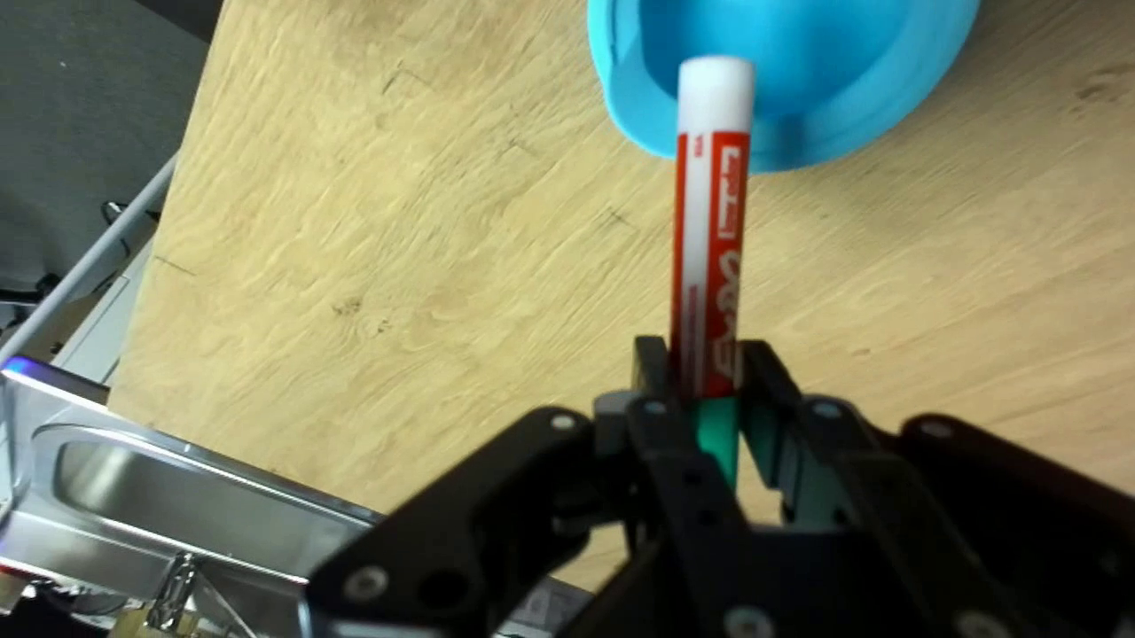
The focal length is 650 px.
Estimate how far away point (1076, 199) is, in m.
0.273
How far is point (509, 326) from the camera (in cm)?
41.8
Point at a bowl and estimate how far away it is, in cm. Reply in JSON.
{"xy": [851, 133], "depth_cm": 18.7}
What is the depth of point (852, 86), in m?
0.180
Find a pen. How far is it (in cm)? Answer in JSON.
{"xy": [709, 239], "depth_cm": 15.2}
